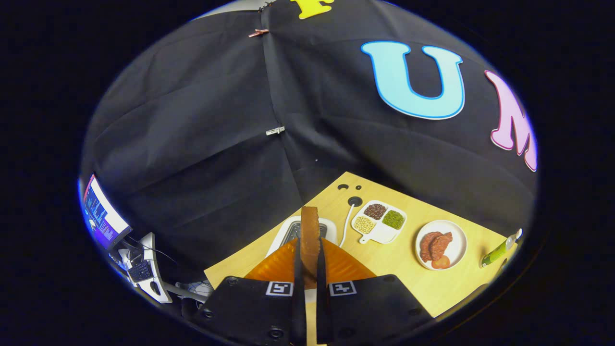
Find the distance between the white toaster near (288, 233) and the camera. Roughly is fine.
That's 12 in.
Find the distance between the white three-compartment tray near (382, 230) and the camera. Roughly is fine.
That's 17 in.
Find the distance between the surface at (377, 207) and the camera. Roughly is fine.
That's 20 in.
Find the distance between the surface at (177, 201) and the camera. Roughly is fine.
That's 22 in.
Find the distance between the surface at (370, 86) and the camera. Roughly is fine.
That's 17 in.
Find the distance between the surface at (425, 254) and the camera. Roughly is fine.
That's 12 in.
